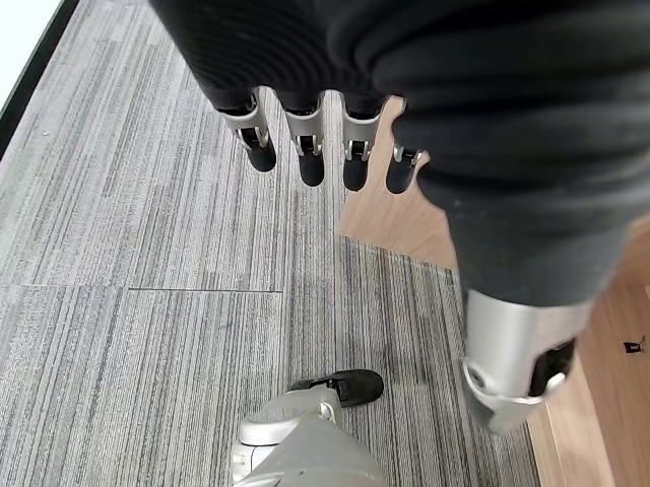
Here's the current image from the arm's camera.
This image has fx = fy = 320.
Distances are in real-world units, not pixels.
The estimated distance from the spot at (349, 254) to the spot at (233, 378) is 35.0 centimetres.
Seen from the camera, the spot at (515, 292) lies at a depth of 6.2 centimetres.
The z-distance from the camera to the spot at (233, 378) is 59.0 centimetres.
